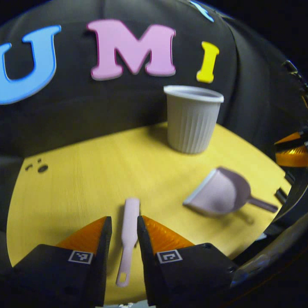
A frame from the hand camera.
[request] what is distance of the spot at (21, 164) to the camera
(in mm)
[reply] Depth: 404 mm.
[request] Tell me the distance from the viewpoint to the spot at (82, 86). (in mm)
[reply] 358 mm from the camera.
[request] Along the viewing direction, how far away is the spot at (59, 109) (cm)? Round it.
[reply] Maybe 37 cm.
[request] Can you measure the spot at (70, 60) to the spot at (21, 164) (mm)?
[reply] My estimate is 553 mm.
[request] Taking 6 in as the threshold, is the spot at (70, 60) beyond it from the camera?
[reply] yes
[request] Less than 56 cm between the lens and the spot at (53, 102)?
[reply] yes
